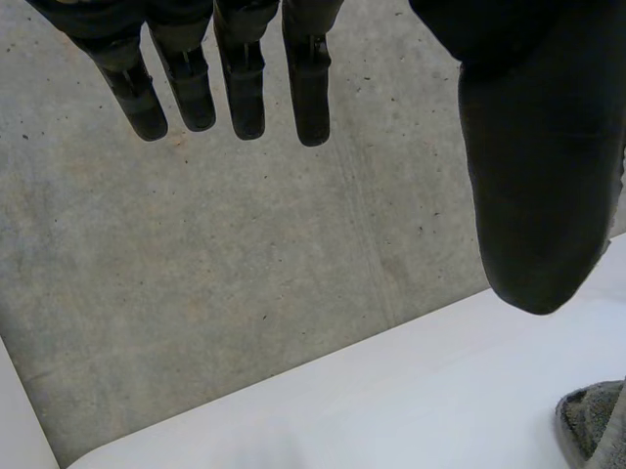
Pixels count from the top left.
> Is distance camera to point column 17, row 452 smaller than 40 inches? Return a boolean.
True
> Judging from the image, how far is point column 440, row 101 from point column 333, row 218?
~11 inches.
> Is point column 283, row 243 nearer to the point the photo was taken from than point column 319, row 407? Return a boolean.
False
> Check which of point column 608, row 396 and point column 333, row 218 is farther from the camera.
Point column 333, row 218.
